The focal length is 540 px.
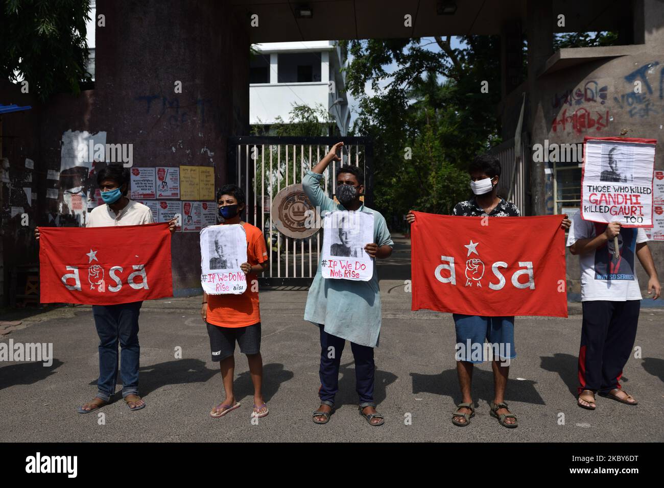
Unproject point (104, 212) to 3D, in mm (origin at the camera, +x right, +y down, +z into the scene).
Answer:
(-2039, -281, 4828)

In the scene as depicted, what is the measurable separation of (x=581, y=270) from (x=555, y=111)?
5.91 metres

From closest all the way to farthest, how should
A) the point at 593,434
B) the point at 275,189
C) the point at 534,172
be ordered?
1. the point at 593,434
2. the point at 534,172
3. the point at 275,189

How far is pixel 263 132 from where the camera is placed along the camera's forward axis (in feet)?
86.2

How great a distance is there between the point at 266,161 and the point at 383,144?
6.50m

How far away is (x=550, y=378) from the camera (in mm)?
5254

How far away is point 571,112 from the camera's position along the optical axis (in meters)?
9.39

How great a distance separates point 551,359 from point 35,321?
7.19 m

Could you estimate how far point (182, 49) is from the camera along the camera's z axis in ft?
33.1

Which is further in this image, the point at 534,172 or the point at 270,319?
the point at 534,172

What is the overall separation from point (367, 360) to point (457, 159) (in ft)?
39.5

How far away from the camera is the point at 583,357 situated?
4.62 metres

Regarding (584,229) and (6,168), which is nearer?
(584,229)

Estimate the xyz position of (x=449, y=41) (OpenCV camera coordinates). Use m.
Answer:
(3.54, -6.10, 16.19)

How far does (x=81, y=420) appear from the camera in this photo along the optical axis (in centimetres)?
417

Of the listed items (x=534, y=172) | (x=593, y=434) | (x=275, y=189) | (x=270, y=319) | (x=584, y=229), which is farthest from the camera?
(x=275, y=189)

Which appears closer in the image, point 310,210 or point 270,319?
point 270,319

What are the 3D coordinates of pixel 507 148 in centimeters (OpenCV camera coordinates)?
(368, -201, 1130)

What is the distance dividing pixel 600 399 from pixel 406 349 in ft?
7.46

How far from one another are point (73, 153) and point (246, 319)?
24.8ft

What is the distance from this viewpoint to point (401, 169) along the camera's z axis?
1150 inches

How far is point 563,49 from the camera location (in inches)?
354

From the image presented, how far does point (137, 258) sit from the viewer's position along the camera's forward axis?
15.8 ft
